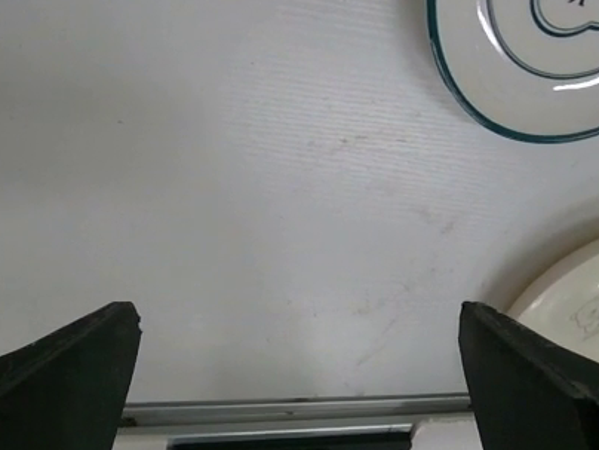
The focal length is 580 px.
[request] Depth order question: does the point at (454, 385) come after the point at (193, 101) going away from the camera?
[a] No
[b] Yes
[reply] b
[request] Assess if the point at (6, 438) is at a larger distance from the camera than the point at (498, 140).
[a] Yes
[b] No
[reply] b
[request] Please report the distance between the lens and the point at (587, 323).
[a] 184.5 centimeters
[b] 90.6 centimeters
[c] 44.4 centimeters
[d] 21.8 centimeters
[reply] c
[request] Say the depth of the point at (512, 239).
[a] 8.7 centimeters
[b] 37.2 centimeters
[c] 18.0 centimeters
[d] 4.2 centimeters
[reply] b
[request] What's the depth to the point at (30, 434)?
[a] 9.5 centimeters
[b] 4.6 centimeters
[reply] a
